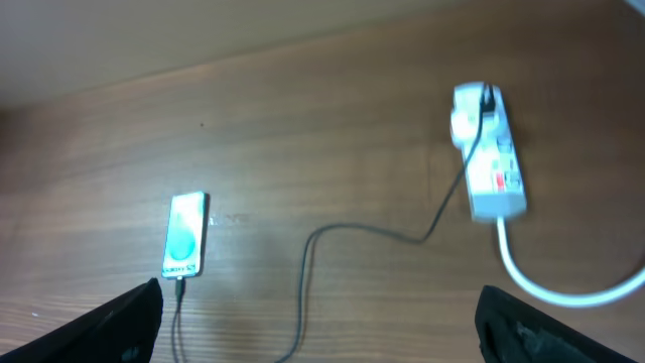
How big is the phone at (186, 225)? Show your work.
Physical span ≈ 14.5 cm
Edge pixels: (181, 276), (190, 193)
Span in the image = √((190 - 181)² + (276 - 193)²) = 83 px
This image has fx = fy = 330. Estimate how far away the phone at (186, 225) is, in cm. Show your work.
Depth = focal length × physical span / span in the image = 330 × 14.5 / 83 = 57.7 cm
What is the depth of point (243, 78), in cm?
68.2
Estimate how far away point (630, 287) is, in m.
0.363
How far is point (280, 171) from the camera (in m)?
0.560
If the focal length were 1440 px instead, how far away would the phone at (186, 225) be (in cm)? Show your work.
Depth = focal length × physical span / span in the image = 1440 × 14.5 / 83 = 251.6 cm
